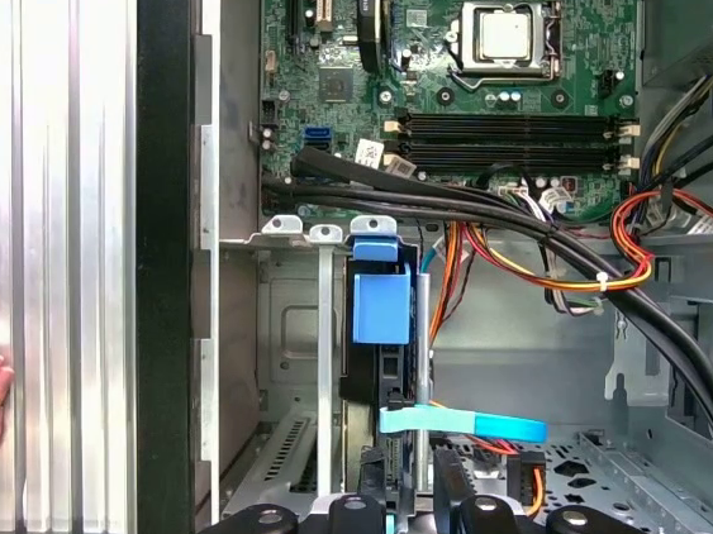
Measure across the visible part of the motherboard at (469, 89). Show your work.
Actual size ≈ 24.4 cm
Edge pixels: (263, 87), (635, 91)
Apparent size = sqrt((635 - 263)^2 + (91 - 87)^2) = 372 px
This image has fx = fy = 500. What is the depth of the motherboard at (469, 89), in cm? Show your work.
Distance = focal length * actual size / apparent size = 500 * 24.4 / 372 = 32.8 cm
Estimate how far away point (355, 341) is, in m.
0.188
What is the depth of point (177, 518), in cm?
17.3
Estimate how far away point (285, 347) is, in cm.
34.3
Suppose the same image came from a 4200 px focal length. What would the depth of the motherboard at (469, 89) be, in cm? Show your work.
Distance = focal length * actual size / apparent size = 4200 * 24.4 / 372 = 275.5 cm
